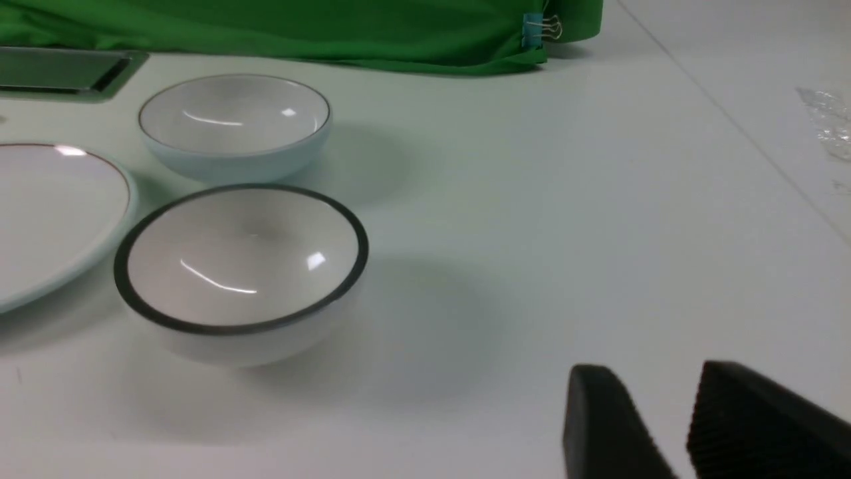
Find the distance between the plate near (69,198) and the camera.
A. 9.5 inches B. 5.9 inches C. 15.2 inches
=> C. 15.2 inches
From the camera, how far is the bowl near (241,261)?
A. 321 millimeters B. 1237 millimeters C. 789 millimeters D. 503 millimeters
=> A. 321 millimeters
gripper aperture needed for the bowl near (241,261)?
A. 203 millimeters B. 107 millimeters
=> B. 107 millimeters
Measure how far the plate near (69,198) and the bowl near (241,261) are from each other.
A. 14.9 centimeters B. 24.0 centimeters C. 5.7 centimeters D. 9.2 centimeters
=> A. 14.9 centimeters
